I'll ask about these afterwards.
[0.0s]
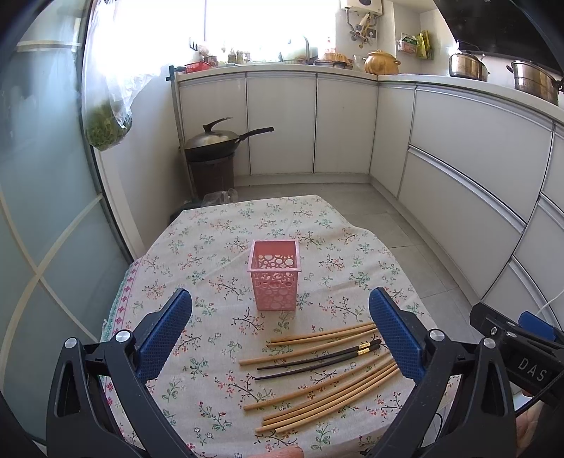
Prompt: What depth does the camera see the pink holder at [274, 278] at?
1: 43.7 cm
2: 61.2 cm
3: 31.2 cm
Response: 3

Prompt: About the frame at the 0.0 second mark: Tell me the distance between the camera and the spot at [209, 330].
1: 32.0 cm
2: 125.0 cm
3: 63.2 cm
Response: 1

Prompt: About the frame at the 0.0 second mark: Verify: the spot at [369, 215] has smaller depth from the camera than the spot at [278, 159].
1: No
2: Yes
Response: 2

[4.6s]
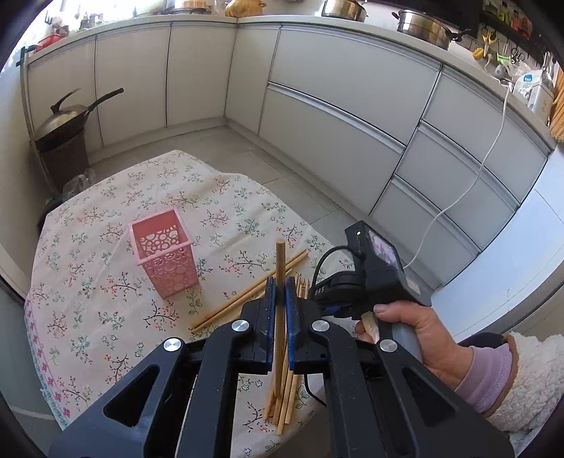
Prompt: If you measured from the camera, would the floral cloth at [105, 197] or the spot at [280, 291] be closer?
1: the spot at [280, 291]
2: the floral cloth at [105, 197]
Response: 1

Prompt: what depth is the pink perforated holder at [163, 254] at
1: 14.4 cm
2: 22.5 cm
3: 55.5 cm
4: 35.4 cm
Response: 2

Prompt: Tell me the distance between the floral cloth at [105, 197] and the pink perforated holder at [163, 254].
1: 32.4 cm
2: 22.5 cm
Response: 1

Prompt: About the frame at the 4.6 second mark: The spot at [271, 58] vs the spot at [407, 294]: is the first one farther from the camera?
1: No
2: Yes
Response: 2

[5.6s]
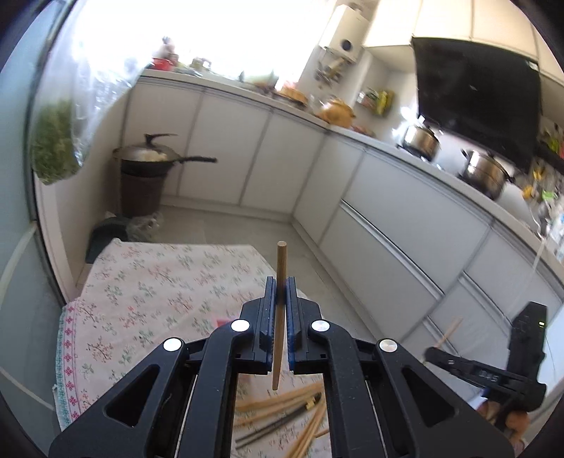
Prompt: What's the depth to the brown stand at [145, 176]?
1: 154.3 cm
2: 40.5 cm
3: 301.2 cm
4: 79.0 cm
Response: 4

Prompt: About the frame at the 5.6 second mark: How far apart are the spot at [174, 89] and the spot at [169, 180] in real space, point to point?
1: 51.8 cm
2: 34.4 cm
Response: 1

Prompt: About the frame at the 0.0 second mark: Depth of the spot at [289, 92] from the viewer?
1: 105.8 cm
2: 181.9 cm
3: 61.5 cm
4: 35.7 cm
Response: 1

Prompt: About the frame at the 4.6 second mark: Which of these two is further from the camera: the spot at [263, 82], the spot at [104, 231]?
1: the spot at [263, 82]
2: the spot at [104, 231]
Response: 1

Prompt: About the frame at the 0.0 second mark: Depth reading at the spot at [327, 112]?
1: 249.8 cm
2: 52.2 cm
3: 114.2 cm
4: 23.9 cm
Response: 3

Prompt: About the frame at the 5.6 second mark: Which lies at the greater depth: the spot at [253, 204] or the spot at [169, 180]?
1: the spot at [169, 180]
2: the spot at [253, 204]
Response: 2

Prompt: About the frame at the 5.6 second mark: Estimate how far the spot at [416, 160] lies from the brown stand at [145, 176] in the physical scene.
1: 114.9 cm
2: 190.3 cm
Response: 1

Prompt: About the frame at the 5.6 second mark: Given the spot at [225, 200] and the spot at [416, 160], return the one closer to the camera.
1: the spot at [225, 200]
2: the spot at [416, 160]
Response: 2

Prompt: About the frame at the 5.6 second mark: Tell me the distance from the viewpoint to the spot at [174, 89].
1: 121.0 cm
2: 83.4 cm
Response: 2

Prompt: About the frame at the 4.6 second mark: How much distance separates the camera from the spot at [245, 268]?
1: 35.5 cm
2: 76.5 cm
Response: 1

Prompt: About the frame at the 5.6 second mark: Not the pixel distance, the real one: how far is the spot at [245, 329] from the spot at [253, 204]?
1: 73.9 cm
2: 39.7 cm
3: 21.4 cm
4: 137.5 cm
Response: 4

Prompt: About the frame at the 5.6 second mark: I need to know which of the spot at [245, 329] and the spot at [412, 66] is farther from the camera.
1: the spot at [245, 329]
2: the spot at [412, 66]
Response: 2

